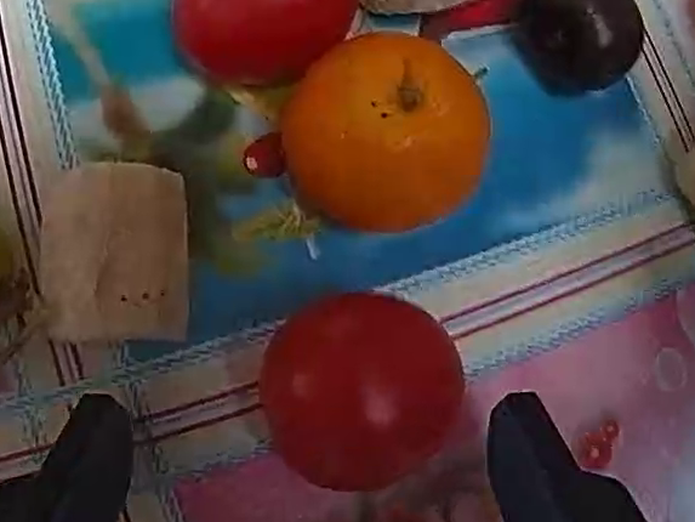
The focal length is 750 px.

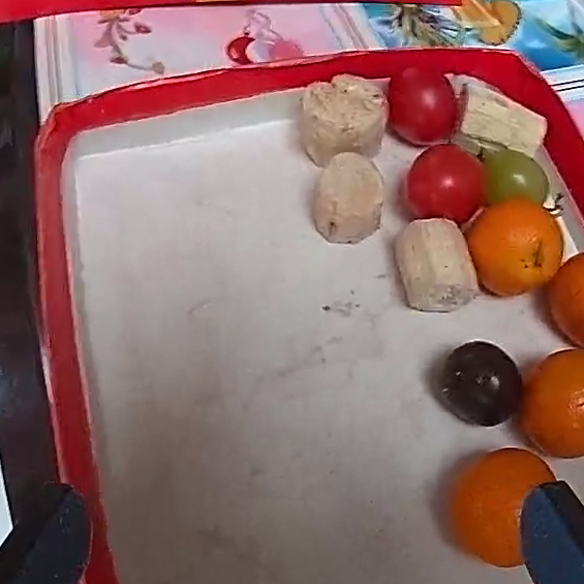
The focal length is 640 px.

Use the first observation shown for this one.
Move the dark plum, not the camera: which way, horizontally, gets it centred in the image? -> left
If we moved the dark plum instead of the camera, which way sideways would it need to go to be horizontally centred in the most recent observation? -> left
